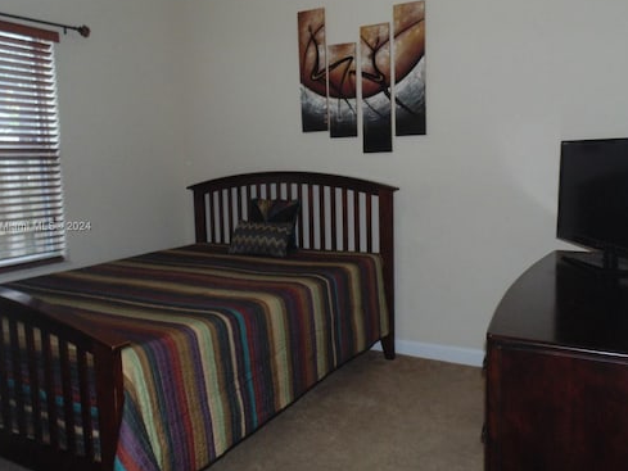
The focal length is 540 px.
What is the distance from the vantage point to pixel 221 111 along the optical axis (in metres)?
3.88

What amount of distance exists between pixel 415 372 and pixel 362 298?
542 mm

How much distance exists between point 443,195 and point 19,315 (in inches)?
87.2

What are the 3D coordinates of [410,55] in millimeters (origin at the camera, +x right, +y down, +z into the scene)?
(555, -1035, 3094)

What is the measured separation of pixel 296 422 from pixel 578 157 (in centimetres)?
170

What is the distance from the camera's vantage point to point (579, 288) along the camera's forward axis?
6.06 ft

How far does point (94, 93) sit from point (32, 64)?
0.40m

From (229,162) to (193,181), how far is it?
371 millimetres

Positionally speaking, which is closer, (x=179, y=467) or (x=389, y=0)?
(x=179, y=467)

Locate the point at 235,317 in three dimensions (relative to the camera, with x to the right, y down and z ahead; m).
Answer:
(-0.30, 0.31, 2.08)

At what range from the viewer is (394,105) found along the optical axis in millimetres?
3181

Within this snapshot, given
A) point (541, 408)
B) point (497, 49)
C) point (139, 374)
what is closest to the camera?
point (541, 408)

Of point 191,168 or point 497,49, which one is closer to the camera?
point 497,49

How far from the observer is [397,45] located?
10.3 feet

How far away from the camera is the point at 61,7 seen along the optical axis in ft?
10.5

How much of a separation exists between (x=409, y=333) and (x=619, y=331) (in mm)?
1982

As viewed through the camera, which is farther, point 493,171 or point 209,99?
point 209,99

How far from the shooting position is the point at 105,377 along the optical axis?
1.56 m

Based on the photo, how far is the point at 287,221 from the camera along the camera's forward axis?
10.8ft

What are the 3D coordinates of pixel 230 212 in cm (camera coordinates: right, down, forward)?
(-57, -16, 376)

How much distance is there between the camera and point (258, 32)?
3.63m

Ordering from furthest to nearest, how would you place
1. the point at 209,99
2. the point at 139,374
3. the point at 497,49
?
the point at 209,99 > the point at 497,49 > the point at 139,374

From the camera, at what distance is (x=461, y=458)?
2.18 meters
